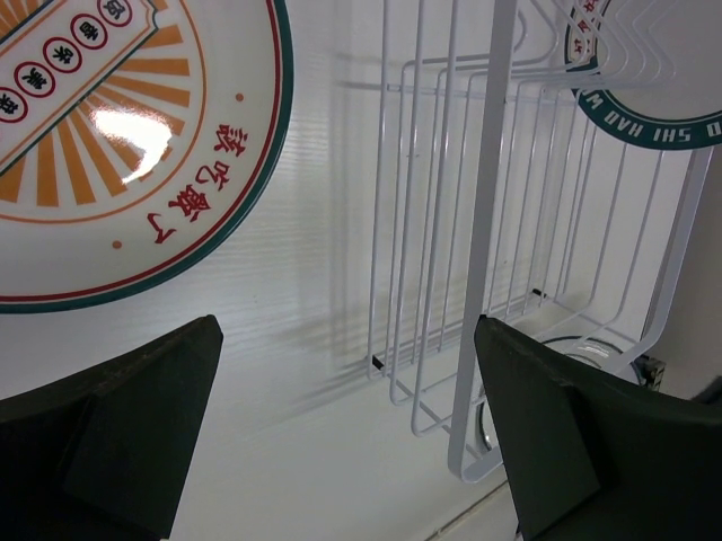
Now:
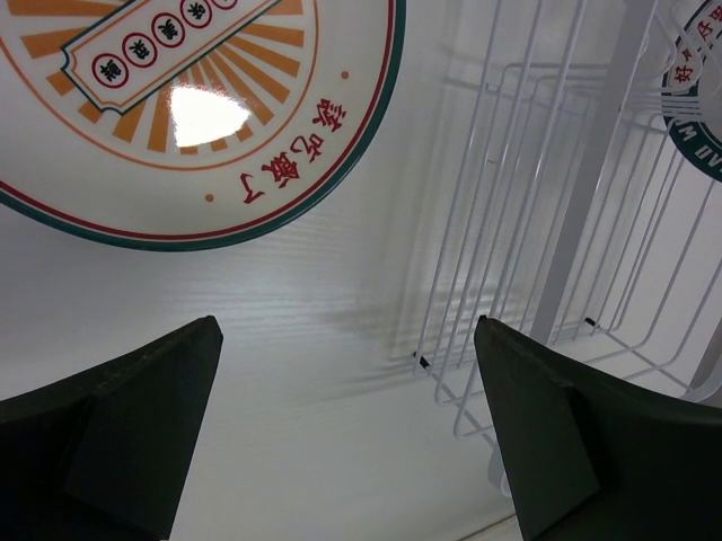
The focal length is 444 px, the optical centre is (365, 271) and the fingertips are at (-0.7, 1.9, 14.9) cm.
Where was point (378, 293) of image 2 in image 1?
[319, 305]
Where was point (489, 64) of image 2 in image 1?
[386, 64]
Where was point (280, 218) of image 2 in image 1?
[197, 251]
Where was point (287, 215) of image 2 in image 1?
[204, 248]
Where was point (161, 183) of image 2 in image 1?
[61, 238]
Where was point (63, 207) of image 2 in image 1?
out of view
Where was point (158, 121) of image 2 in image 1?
[44, 175]
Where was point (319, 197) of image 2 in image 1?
[236, 223]
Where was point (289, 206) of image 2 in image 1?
[205, 238]
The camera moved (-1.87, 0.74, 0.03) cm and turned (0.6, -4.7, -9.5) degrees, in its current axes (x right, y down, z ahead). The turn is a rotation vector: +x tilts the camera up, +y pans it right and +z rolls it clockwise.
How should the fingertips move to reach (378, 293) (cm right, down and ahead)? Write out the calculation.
In image 1: (319, 305)
Lens distortion: small
Corrected for the turn = (319, 305) rotated by (-0.6, 4.7, 9.5) degrees = (350, 304)
Shift in x = 350 − 378 = -28 px
Pixels from centre = 350 − 365 = -15 px
Depth = (focal length × move right − pixels from centre × move ahead) / shift = (444 × (-1.87) − (-15) × 0.03) / (-28) = (-830.28 − (-0.45)) / (-28) = -829.83 / (-28) = 29.6 cm
Right of the camera = (x − centre x) × depth / focal length = (378 − 365) × 29.6 / 444 = 0.9 cm
Down from the camera = (y − centre y) × depth / focal length = (293 − 271) × 29.6 / 444 = 1.5 cm
Offset = (right, down, depth) − fingertips = (0.9, 1.5, 29.6) − (-0.7, 1.9, 14.9) = (1.6, -0.4, 14.7) cm
Between the fingers? no
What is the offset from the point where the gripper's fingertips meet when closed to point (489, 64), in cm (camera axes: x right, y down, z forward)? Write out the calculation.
In image 1: (386, 64)
Lens distortion: small
Corrected for the turn = (386, 64) rotated by (-0.6, 4.7, 9.5) degrees = (456, 77)
Shift in x = 456 − 489 = -33 px
Pixels from centre = 456 − 365 = 91 px
Depth = (focal length × move right − pixels from centre × move ahead) / shift = (444 × (-1.87) − 91 × 0.03) / (-33) = (-830.28 − 2.73) / (-33) = -833.01 / (-33) = 25.2 cm
Right of the camera = (x − centre x) × depth / focal length = (489 − 365) × 25.2 / 444 = 7.0 cm
Down from the camera = (y − centre y) × depth / focal length = (64 − 271) × 25.2 / 444 = -11.7 cm
Offset = (right, down, depth) − fingertips = (7.0, -11.7, 25.2) − (-0.7, 1.9, 14.9) = (7.7, -13.6, 10.3) cm
Between the fingers? no
